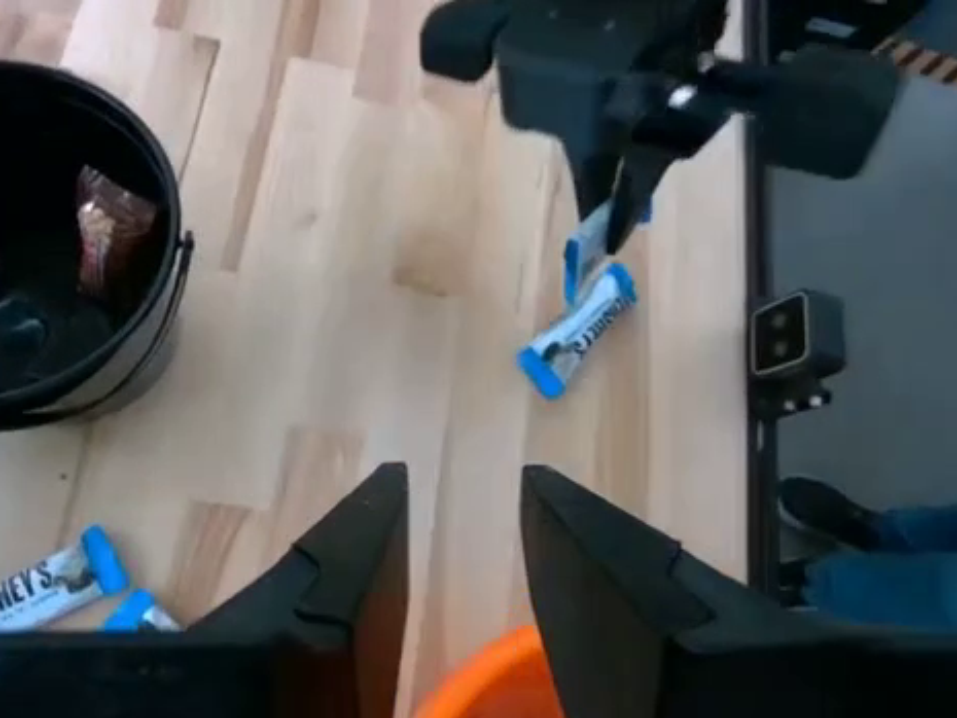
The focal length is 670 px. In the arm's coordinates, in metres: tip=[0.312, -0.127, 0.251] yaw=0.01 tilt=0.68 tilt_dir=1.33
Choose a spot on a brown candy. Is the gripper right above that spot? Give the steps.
Brown candy: at (116, 214)
Where the gripper would land: (335, 557)
Error right in the image ≈ -0.113 m
Error up in the image ≈ 0.149 m
Image right, in the arm's axes = (cos(yaw), sin(yaw)) = (cos(0.01), sin(0.01)) = (1.000, 0.010)
Image up, in the arm's axes = (-sin(yaw), cos(yaw)) = (-0.010, 1.000)
Move = error right * image right + error up * image up = -0.113 * (1.000, 0.010) + 0.149 * (-0.010, 1.000) = (-0.114, 0.148) m
New position = tip + move = (0.312, -0.127) + (-0.114, 0.148) = (0.198, 0.021) m
Length of the move = sqrt((-0.114)^2 + 0.148^2) = 0.187 m
Lined up (within 0.02 m)? 0.187 >= 0.02, so no
